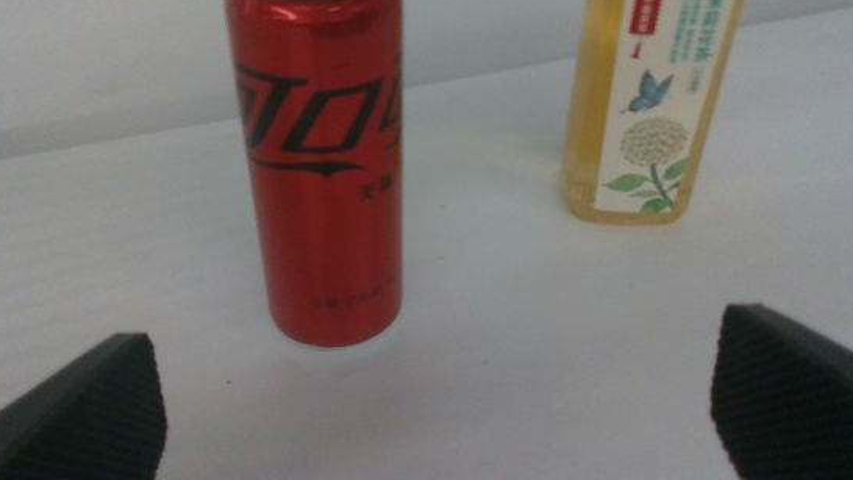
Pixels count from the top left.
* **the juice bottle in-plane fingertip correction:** 10.1 cm to the right, 0.8 cm up
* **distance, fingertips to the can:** 12.5 cm
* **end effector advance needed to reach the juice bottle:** 19.9 cm
